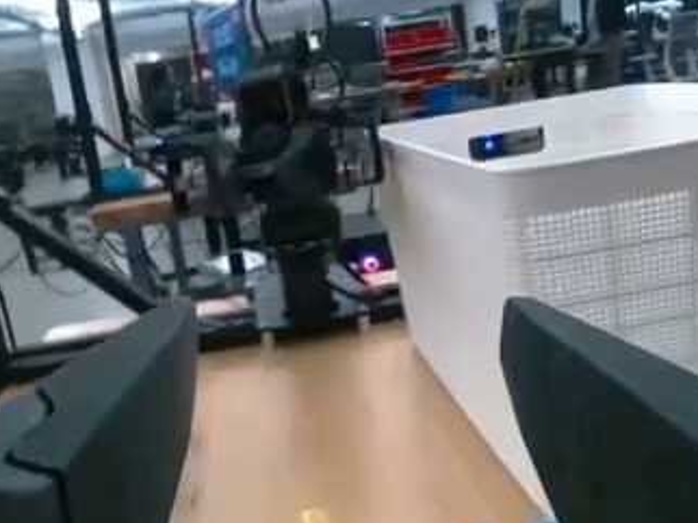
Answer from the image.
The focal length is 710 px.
1. Is the basket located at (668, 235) on the gripper's right or left side? Tell me briefly.
I'm going with right.
2. How much more must the gripper move forward for its fingers to be level with the basket? Use centimetres. Tell me briefly.
Roughly 23.6 centimetres.
